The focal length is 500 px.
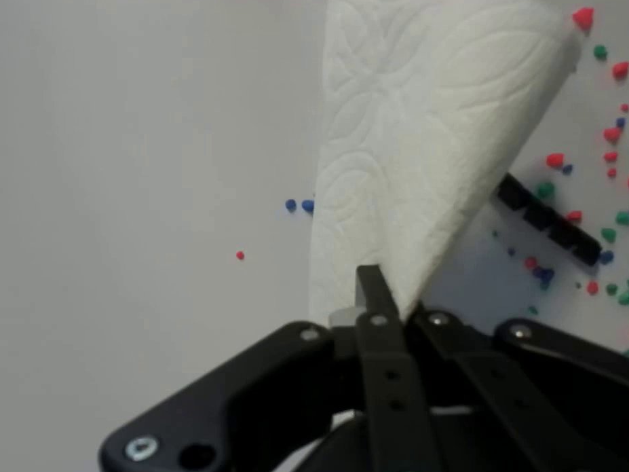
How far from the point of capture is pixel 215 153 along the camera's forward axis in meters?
0.218

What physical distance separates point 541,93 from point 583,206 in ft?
0.354

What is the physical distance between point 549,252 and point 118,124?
0.200 m

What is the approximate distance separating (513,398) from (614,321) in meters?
0.175

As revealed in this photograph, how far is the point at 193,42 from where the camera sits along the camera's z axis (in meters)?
0.207

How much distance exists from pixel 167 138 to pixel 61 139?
47 millimetres

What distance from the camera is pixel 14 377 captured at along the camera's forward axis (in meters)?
0.243

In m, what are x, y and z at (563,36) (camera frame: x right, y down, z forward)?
(0.064, -0.051, 0.131)

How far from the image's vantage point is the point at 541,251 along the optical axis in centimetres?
22.8

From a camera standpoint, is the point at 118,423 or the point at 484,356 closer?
the point at 484,356

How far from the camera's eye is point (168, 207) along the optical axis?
223mm

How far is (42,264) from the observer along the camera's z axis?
0.754 ft

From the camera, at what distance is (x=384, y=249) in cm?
15.7

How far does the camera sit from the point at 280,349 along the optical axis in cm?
11.4

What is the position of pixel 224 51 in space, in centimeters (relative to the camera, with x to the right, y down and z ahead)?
(-3.8, -7.7, 20.8)

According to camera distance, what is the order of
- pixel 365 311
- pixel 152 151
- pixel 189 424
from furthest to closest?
pixel 152 151
pixel 365 311
pixel 189 424

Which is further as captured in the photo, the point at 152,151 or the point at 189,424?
the point at 152,151

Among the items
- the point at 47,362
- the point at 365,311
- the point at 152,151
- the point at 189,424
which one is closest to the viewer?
the point at 189,424

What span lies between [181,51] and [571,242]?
188 mm

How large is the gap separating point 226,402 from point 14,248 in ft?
0.601

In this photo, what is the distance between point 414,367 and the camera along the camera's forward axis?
10.1 centimetres

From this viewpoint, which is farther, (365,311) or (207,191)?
(207,191)

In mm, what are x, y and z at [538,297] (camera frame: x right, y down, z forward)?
(102, 28, 233)
